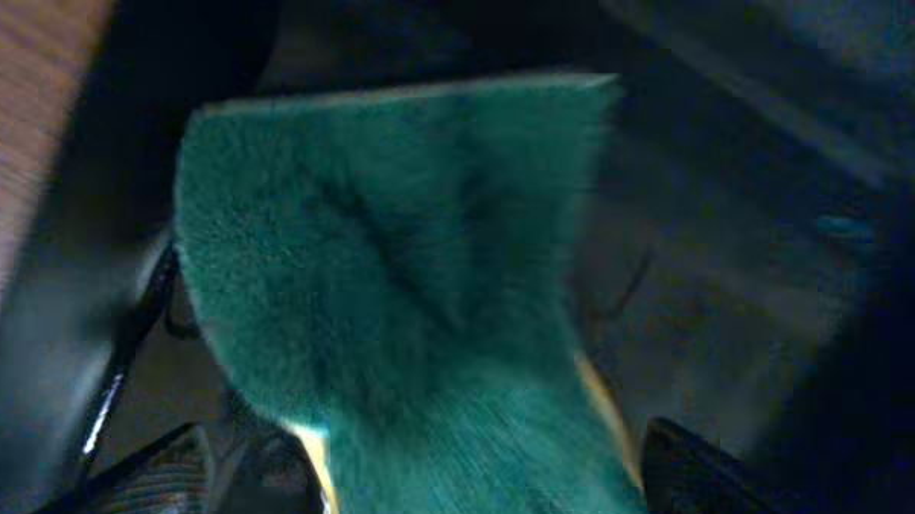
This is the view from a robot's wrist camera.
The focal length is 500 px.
fingertips—the sponge distance?
4.8 centimeters.
